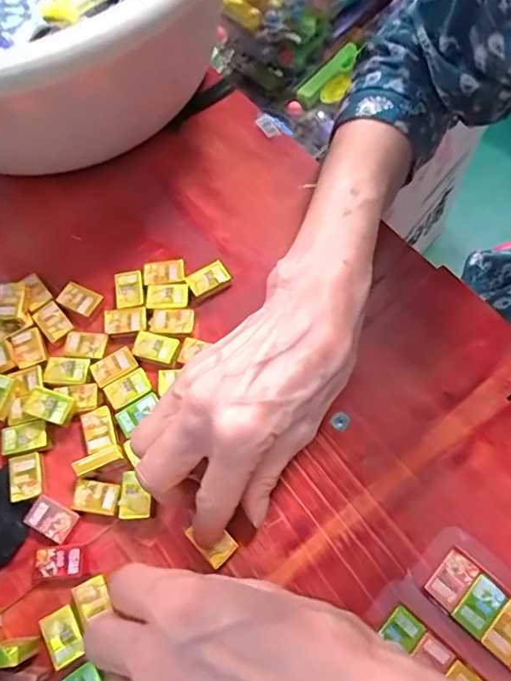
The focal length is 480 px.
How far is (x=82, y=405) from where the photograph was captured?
280 mm

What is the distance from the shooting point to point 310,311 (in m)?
0.224

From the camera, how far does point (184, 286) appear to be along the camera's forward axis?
0.306 meters

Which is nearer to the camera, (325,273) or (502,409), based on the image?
(325,273)

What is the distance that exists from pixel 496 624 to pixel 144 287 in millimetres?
267

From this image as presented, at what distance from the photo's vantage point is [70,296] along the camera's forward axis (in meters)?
0.311

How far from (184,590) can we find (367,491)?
0.119 metres

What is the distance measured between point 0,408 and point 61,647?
0.426ft

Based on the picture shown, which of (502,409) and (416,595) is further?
(502,409)

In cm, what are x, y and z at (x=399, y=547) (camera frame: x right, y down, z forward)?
(7.5, 10.8, 23.7)

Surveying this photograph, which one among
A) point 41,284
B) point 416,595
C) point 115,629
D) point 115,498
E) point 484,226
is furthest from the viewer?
point 484,226

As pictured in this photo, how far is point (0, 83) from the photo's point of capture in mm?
235

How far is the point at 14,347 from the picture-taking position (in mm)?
297

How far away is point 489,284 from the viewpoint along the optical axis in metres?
0.355

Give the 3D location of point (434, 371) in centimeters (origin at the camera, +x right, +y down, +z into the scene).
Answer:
(10.6, 1.8, 27.7)

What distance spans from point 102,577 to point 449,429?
0.201 metres

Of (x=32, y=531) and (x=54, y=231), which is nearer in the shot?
(x=32, y=531)

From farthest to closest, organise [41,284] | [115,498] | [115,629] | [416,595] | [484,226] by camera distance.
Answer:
[484,226]
[41,284]
[115,498]
[416,595]
[115,629]

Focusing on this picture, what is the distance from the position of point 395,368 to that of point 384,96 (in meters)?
0.155

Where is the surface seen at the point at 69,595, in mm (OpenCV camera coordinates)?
(-96, 132, 242)

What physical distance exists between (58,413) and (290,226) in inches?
7.33

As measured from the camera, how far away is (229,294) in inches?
12.22

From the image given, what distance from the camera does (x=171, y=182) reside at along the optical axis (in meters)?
0.351
